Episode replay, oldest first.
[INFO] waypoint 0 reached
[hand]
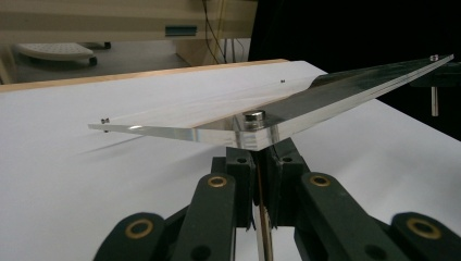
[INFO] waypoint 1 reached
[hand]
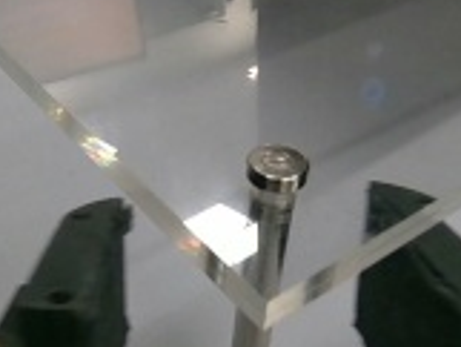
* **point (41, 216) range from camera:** 14.2cm.
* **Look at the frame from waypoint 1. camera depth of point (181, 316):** 13.4cm.
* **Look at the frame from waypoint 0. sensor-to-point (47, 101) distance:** 31.6cm.
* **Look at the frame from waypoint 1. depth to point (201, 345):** 13.1cm.
